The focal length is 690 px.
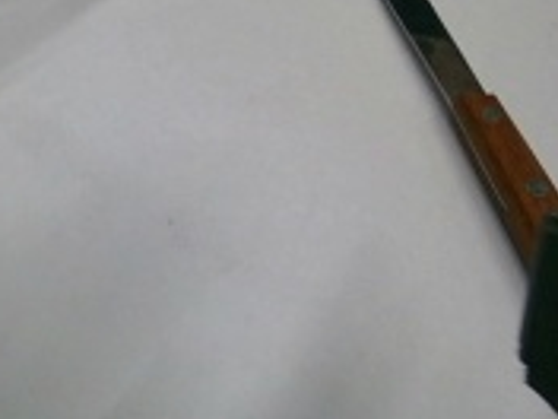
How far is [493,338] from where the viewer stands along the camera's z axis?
0.534 feet

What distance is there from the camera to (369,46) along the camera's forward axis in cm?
22.3

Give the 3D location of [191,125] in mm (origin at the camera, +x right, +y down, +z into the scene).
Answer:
(-24, -23, 184)

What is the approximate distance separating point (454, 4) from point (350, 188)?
0.102m

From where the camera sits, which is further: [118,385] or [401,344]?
[401,344]

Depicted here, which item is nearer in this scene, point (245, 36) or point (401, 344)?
point (401, 344)

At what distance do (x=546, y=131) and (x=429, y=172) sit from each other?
0.149ft

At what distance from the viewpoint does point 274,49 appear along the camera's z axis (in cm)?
21.2

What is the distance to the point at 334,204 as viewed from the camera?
7.00 inches

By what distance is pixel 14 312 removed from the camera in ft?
0.455

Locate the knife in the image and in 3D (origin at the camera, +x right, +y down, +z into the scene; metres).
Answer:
(461,90), at (0.052, -0.035, 0.208)

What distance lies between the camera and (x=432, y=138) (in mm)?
201

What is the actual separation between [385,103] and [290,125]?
0.105 feet

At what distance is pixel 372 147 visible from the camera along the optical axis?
194 mm

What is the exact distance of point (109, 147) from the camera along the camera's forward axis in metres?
0.173

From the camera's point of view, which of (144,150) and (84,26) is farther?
(84,26)

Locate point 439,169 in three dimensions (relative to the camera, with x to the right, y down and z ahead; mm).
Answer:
(42, -11, 194)
